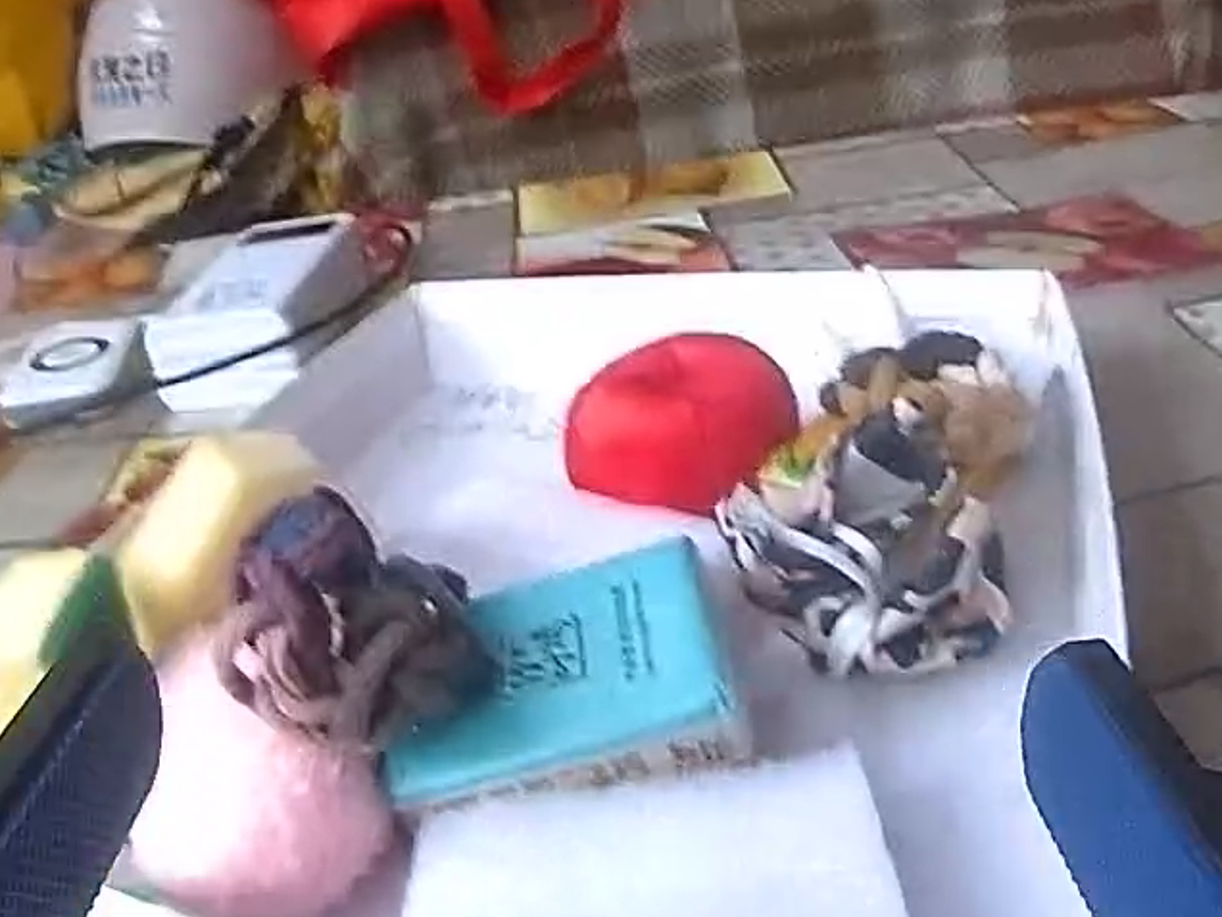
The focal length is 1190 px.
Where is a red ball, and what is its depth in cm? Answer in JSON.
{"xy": [684, 414], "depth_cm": 31.6}
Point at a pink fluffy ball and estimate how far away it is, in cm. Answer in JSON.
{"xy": [258, 831], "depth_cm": 20.1}
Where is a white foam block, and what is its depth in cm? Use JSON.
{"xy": [750, 883], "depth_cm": 19.0}
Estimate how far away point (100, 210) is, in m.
0.892
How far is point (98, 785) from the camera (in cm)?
9.5
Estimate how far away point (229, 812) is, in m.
0.202
